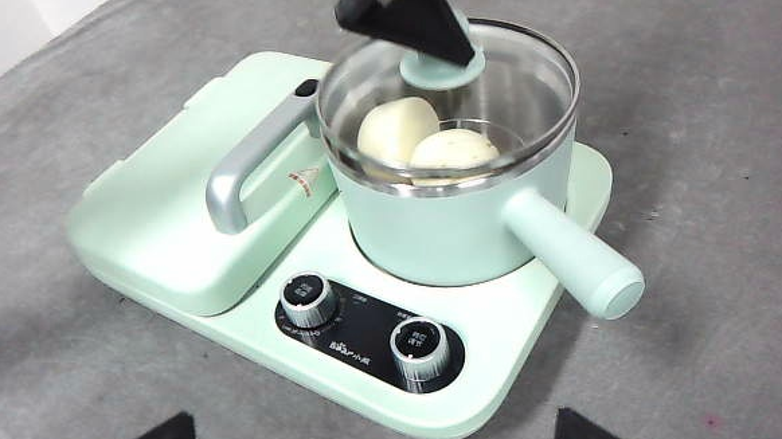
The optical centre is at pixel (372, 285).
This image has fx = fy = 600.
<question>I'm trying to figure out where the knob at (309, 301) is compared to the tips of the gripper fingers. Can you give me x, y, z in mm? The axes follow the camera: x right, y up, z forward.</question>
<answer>(-41, 19, 259)</answer>
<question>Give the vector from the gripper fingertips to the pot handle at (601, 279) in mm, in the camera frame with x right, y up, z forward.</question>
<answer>(110, 32, 171)</answer>
